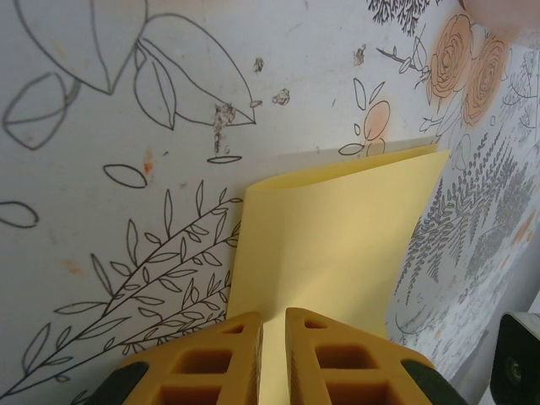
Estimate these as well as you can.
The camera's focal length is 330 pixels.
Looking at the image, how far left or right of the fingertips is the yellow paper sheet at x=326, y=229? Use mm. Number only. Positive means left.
-15
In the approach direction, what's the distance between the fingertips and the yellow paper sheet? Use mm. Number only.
14
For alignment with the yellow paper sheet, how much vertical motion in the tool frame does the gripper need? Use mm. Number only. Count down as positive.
-23
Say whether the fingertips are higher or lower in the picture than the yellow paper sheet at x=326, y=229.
lower
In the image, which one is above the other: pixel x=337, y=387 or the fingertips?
the fingertips
